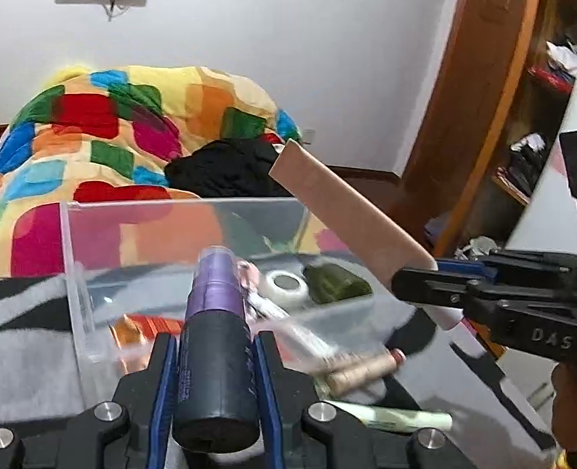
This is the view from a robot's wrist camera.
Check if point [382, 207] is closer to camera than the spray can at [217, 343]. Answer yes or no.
no
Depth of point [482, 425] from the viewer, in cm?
26cm or so.
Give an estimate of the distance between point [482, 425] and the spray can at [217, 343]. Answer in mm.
The distance is about 287mm.
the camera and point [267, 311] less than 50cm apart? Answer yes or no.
yes
